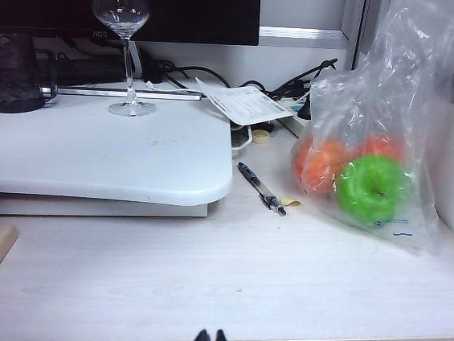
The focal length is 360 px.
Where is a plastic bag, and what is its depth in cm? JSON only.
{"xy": [378, 121], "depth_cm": 40.3}
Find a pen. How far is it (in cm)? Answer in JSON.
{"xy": [262, 187], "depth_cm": 49.3}
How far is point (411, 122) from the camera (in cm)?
38.3
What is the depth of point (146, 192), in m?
0.375
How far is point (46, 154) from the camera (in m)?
0.427
